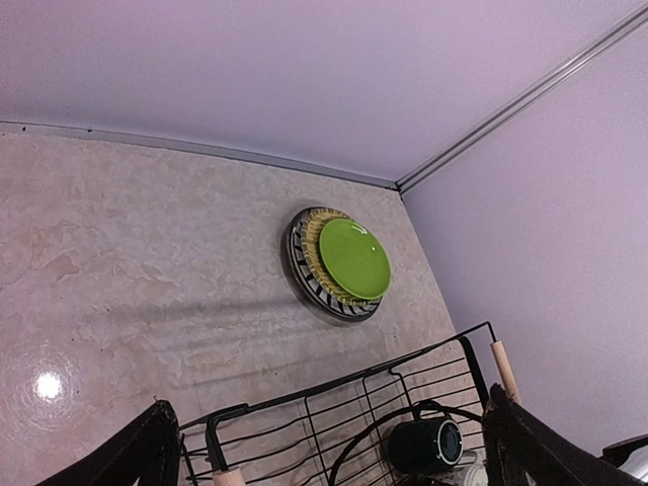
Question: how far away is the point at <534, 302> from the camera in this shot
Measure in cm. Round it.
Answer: Approx. 74 cm

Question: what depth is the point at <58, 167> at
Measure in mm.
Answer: Approx. 362 mm

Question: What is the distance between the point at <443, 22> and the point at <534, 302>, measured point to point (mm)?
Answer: Approx. 633 mm

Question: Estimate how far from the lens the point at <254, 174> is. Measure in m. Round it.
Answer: Approx. 0.60 m

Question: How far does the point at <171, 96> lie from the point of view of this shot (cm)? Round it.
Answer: Approx. 46 cm

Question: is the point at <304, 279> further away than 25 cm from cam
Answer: Yes

